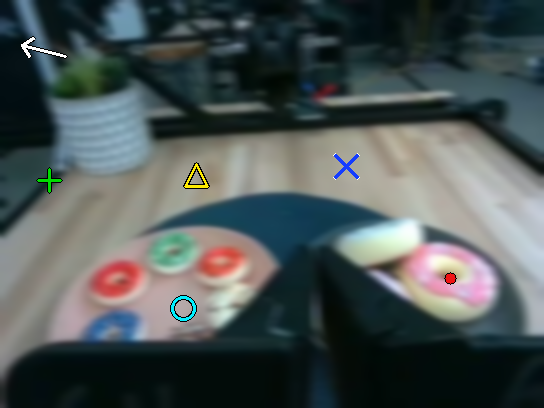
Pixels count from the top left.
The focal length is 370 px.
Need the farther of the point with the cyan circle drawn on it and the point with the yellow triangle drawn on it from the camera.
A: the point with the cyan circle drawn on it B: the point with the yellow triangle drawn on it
B: the point with the yellow triangle drawn on it
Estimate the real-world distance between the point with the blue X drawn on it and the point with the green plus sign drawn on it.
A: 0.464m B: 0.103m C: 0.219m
A: 0.464m
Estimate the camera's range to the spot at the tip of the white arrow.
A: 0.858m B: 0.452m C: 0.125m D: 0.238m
A: 0.858m
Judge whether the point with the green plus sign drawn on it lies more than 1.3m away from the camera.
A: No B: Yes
A: No
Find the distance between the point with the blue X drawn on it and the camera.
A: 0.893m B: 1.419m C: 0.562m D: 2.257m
C: 0.562m
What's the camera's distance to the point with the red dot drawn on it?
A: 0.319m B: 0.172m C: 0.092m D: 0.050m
A: 0.319m
